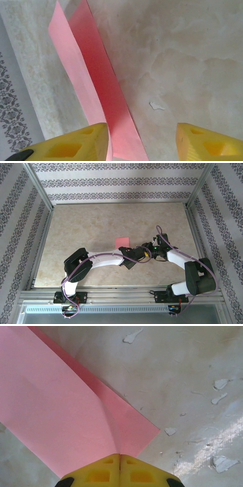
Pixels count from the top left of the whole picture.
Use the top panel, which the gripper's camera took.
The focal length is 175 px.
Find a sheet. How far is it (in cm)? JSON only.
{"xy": [94, 85], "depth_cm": 22.8}
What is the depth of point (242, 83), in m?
0.10
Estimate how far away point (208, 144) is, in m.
0.07
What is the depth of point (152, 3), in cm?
12.6
